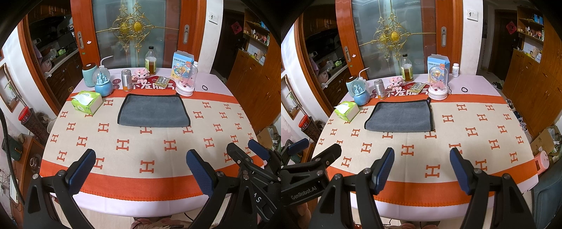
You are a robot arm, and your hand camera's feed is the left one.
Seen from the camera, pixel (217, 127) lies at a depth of 0.415 meters.
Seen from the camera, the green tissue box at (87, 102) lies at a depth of 0.439 meters.
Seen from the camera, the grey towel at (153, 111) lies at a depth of 0.470 meters.
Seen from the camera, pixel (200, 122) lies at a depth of 0.438 meters.
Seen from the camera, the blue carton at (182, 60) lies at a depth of 0.546 meters.
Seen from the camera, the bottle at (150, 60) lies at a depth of 0.600 meters.
